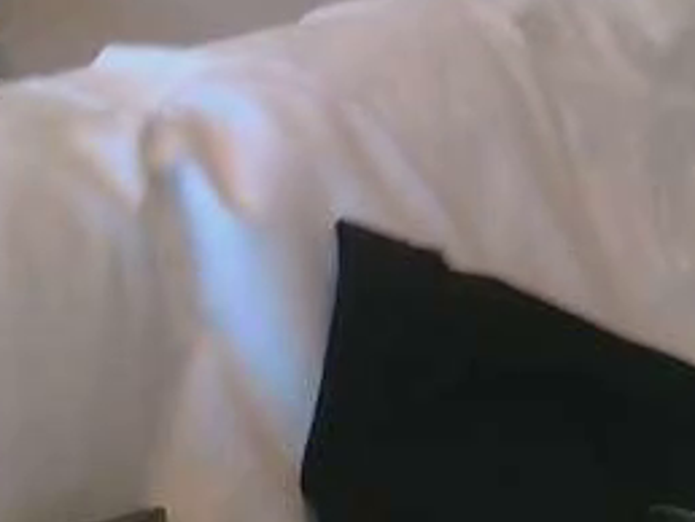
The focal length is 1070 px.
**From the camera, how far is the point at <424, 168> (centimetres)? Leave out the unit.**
32.5

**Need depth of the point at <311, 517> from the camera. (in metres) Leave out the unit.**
0.242

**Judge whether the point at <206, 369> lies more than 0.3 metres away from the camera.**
no

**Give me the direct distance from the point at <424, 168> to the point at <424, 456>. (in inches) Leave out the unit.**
3.9

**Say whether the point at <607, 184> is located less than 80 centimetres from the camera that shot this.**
yes

